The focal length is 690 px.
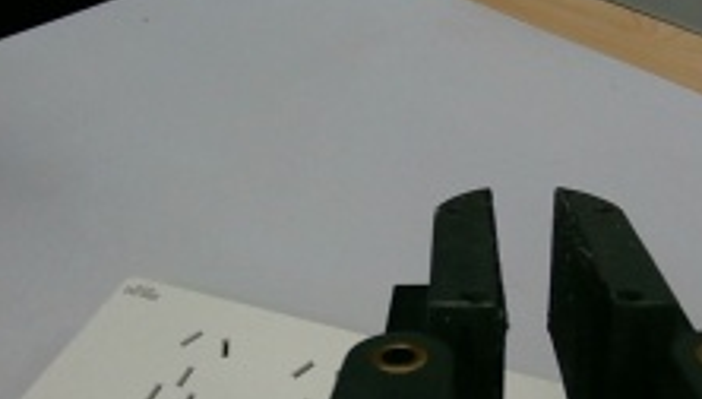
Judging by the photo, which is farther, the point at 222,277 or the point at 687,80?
the point at 687,80

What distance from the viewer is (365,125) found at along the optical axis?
376mm

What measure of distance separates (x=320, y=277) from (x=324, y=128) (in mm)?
108

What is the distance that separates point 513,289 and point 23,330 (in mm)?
198

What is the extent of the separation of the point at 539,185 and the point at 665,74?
156mm

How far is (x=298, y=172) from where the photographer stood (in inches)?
13.90

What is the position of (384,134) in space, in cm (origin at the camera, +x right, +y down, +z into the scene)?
(1.9, -3.4, 36.7)

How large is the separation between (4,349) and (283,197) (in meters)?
0.127

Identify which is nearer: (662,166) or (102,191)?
(662,166)

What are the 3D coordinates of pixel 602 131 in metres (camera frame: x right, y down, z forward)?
(0.132, -0.036, 0.347)

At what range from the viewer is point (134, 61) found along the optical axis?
1.494ft

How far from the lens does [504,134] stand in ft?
1.164

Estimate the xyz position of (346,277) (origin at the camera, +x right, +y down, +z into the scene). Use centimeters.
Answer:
(-0.1, 3.3, 29.5)

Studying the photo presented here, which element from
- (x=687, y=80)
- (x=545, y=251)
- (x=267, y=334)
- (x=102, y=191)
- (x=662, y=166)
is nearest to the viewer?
(x=267, y=334)

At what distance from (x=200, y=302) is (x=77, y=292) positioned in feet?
0.248

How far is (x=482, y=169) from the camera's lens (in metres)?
0.336

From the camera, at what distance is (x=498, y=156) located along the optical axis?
34.2 centimetres

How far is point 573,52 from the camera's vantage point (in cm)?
40.9

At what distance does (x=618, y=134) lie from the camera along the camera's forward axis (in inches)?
13.49

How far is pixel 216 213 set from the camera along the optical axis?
13.29 inches

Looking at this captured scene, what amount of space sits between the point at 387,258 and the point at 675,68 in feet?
0.815

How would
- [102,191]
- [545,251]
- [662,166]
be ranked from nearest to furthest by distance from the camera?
[545,251] < [662,166] < [102,191]

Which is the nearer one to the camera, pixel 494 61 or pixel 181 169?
pixel 181 169
